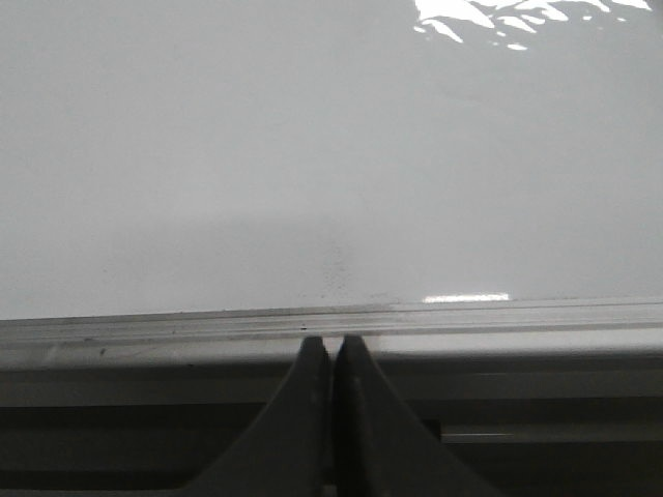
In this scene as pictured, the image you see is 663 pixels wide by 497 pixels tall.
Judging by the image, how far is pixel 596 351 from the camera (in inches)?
7.15

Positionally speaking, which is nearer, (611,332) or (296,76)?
(611,332)

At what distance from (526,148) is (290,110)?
9.2cm

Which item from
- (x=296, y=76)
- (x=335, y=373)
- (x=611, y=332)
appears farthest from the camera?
(x=296, y=76)

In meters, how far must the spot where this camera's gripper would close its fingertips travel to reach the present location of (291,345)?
0.079

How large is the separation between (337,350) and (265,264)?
10.2 cm

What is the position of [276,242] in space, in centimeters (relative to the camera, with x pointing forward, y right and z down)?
(20.1, -2.2, 0.6)

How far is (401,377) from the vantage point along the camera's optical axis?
0.634ft

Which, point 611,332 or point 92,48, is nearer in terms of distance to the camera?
point 611,332

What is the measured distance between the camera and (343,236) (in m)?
0.198

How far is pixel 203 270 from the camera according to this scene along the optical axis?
203 millimetres

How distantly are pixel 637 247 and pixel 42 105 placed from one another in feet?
0.789

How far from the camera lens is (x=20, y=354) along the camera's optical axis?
205mm

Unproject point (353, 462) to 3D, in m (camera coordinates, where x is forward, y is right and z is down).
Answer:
(0.079, 0.003, 0.036)

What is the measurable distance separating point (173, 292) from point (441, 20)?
0.494 feet

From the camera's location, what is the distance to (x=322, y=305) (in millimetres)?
197

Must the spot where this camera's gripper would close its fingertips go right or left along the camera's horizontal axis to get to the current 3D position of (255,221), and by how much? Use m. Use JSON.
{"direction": "left", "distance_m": 0.030}

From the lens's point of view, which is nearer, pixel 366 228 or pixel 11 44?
pixel 366 228

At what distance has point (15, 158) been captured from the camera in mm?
217

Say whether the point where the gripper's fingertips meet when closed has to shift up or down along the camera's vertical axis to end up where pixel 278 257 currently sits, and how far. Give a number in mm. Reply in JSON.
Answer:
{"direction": "up", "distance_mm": 21}

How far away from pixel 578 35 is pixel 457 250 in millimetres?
93

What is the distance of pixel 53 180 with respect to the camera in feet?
0.701

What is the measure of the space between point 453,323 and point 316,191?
7.2 centimetres

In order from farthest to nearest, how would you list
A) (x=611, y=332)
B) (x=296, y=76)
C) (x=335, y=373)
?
1. (x=296, y=76)
2. (x=611, y=332)
3. (x=335, y=373)

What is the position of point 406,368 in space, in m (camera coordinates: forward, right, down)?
(0.190, 0.028, 0.052)

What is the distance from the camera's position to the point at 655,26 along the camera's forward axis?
0.625 feet

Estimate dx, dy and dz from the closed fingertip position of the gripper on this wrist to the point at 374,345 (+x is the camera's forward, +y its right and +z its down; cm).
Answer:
(7.4, 1.6, 1.1)
